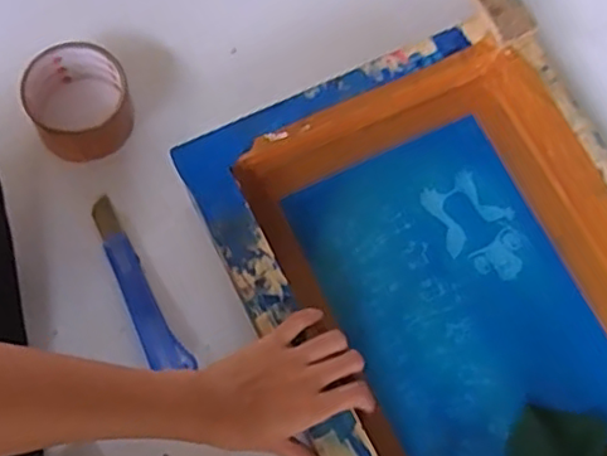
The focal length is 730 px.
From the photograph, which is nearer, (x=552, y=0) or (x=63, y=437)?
(x=63, y=437)

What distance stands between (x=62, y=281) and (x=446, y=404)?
317mm

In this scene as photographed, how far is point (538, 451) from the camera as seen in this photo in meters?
0.543

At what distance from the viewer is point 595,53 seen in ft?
2.234

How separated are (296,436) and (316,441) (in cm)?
1.5

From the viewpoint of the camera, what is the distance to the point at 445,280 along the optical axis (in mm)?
593

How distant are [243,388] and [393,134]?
0.844 feet

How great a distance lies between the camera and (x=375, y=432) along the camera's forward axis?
538mm

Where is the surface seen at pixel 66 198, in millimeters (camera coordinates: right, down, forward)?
(-197, -24, 596)

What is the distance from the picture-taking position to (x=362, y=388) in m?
0.520

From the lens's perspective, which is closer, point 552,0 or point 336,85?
point 336,85

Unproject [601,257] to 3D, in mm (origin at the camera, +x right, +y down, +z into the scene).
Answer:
(238, 25, 600)

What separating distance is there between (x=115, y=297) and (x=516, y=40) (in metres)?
0.390

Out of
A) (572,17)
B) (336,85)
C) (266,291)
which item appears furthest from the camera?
(572,17)

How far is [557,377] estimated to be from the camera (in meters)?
0.580

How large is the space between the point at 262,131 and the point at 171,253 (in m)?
0.124

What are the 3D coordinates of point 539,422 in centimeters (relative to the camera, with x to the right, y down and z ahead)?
(17.9, 14.9, 56.0)

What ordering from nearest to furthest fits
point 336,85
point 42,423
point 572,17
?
point 42,423, point 336,85, point 572,17

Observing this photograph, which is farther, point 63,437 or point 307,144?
point 307,144

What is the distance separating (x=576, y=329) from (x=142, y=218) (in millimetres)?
363

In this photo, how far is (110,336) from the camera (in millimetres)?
564

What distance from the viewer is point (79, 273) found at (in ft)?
1.908

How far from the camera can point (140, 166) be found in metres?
0.614
